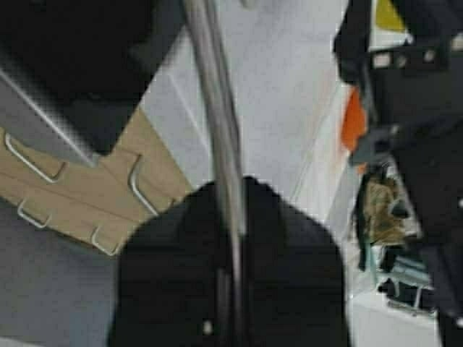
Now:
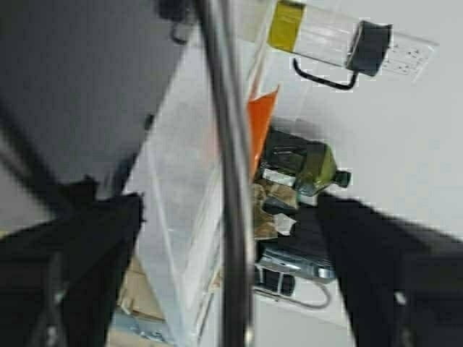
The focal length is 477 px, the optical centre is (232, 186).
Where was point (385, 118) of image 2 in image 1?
out of view
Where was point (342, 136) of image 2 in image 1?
out of view
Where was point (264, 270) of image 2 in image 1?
[399, 283]
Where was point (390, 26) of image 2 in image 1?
out of view
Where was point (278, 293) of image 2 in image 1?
[416, 308]
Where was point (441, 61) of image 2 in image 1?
out of view
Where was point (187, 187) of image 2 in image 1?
[259, 157]
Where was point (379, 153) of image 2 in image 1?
out of view
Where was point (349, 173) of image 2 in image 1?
out of view
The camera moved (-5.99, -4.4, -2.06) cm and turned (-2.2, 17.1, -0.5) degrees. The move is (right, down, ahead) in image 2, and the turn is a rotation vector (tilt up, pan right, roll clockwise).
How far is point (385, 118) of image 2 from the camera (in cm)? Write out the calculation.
Match in image 1: out of view, so can't triangulate
Estimated depth ≈ 110.8 cm
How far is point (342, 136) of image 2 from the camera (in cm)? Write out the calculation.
Match in image 1: out of view, so can't triangulate
Estimated depth ≈ 120.5 cm
